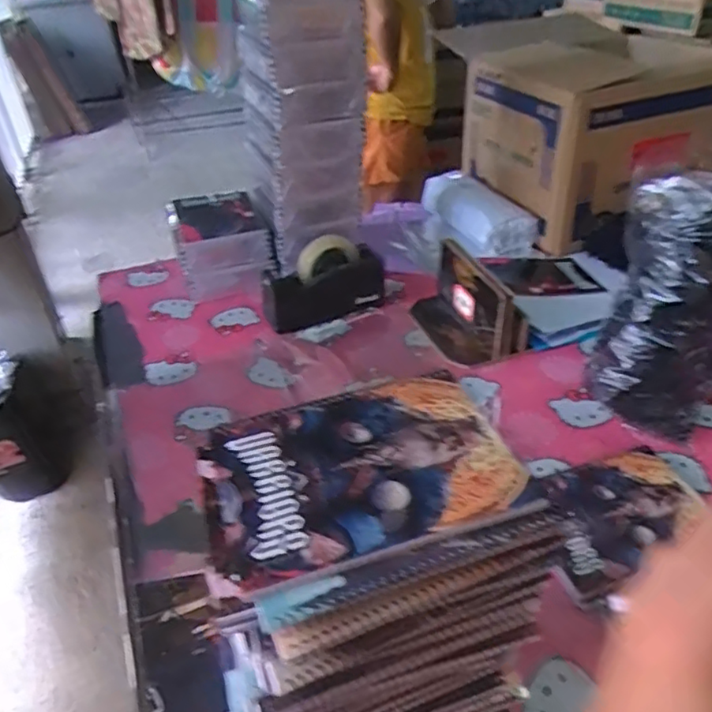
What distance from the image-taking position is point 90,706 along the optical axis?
1.472 m

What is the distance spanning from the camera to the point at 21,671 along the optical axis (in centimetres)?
155.7

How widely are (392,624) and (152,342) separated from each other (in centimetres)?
78.3

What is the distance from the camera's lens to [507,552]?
38.3cm

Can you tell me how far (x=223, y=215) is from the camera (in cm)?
121.5

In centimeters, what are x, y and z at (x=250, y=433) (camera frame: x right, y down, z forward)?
(-7.8, 5.7, 45.8)

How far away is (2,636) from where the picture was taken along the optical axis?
5.325ft

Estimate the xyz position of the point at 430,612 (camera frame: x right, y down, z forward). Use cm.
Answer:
(4.6, 15.8, 38.2)

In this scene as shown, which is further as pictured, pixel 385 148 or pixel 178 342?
pixel 385 148

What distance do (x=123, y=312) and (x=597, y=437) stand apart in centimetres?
79.9

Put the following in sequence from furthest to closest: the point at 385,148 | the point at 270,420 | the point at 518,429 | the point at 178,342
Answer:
1. the point at 385,148
2. the point at 178,342
3. the point at 518,429
4. the point at 270,420

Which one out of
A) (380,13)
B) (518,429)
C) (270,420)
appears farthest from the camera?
(380,13)

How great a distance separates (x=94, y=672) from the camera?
60.31 inches

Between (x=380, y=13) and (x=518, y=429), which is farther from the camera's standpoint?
(x=380, y=13)

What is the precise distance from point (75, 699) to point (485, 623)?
57.72 inches

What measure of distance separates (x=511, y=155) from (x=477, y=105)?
16.9cm

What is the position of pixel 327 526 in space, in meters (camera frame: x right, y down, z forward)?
(-0.018, 0.106, 0.387)

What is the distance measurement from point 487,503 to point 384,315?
0.731 metres

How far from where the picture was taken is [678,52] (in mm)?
1432

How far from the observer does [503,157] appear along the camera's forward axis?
1.333 meters

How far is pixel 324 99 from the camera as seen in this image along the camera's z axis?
1005 mm

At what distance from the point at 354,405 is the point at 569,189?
87.5 cm
